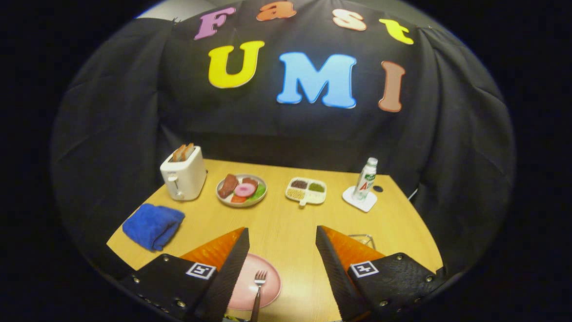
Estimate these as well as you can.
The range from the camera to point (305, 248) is 336 mm.
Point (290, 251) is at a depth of 325 mm.
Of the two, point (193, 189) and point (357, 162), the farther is point (357, 162).
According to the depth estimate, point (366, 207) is 475 mm from the camera.
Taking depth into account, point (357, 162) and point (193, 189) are 651 mm apart.
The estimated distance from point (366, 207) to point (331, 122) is 381 mm.
